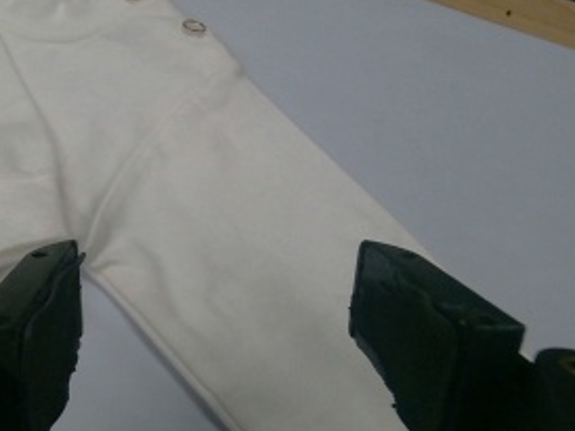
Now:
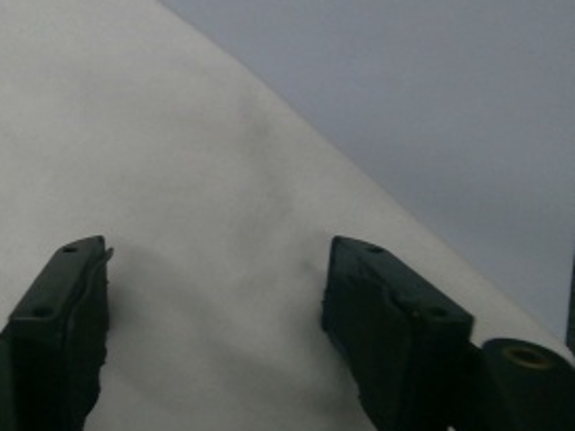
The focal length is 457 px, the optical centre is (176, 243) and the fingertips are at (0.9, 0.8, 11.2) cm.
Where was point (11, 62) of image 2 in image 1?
[240, 184]
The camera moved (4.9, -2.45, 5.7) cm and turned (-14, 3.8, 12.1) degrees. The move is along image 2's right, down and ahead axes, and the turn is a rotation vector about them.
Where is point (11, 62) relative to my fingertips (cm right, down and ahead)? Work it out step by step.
Same point in image 1: (240, 184)
Lens distortion: small
Corrected for the turn = (240, 184) rotated by (14, -3.8, -12.1) degrees = (186, 56)
Parallax in x = 186 - 11 = 175 px
Pixels from centre = 186 - 176 = 10 px
Depth = (focal length × move right - pixels from centre × move ahead) / parallax = (457 × 4.9 - 10 × 5.7) / 175 = (2239.3 - 57) / 175 = 2182.3 / 175 = 12.5 cm
Right of the camera = (x - centre x) × depth / focal length = (11 - 176) × 12.5 / 457 = -4.5 cm
Down from the camera = (y - centre y) × depth / focal length = (62 - 243) × 12.5 / 457 = -5.0 cm
From the fingertips = (right, down, depth) - fingertips = (-4.5, -5.0, 12.5) - (0.9, 0.8, 11.2) = (-5.4, -5.8, 1.3) cm
Between the fingers? no
